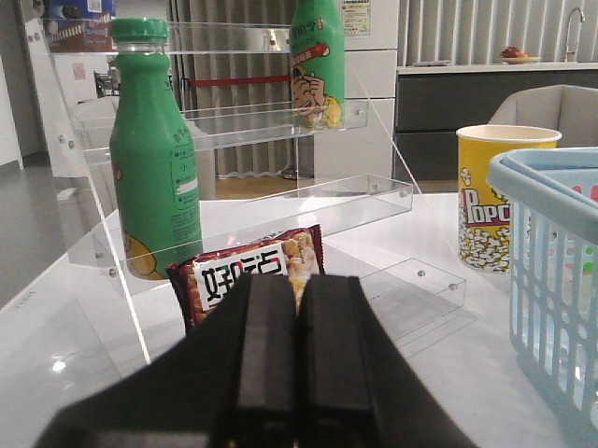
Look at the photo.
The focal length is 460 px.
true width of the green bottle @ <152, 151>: 2.5in
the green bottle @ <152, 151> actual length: 7.4in
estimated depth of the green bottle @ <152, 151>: 13.8in
